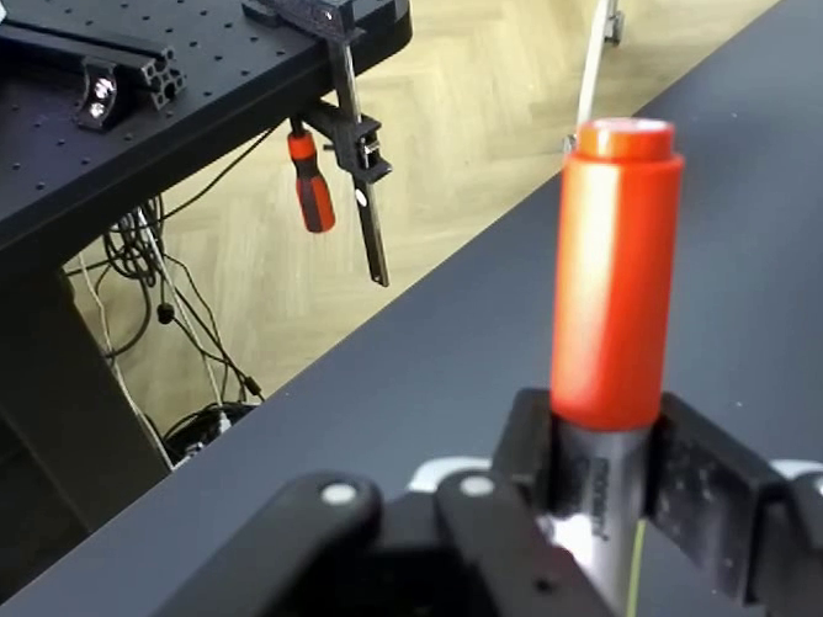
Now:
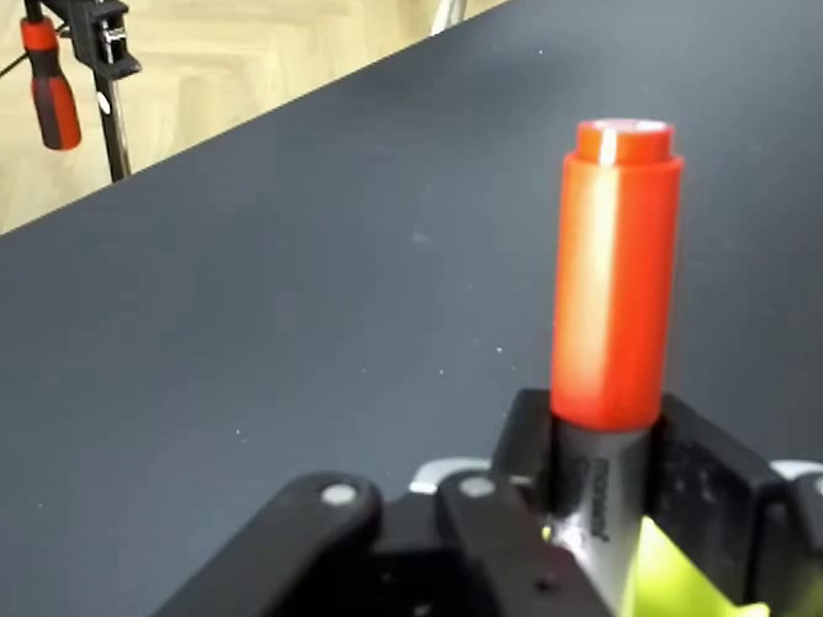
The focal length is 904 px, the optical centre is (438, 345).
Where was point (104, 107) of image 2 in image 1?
[360, 201]
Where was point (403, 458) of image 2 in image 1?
hidden
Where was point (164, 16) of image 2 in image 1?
hidden
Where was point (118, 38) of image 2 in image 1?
[374, 149]
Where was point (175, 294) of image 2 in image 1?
[476, 380]
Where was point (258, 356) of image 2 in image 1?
hidden
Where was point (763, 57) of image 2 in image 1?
out of view
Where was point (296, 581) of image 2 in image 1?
on the gripper
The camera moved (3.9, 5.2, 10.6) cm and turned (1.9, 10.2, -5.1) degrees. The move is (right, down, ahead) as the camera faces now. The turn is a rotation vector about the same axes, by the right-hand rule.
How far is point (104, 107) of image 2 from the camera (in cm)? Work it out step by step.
Same point in image 1: (360, 201)
Lens distortion: small
Without the rotation = (360, 201) rotated by (-1.9, -10.2, 5.1) degrees = (207, 214)
Shift in y = 214 - 107 = 107 px
Pixels from centre = 214 - 345 = -131 px
Depth = (focal length × move down - pixels from centre × move ahead) / shift = (904 × 5.2 - (-131) × 10.6) / 107 = (4700.8 - (-1388.6)) / 107 = 6089.4 / 107 = 56.9 cm
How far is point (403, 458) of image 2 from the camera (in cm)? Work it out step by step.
Same point in image 1: hidden, so can't triangulate
Estimated depth ≈ 32.0 cm
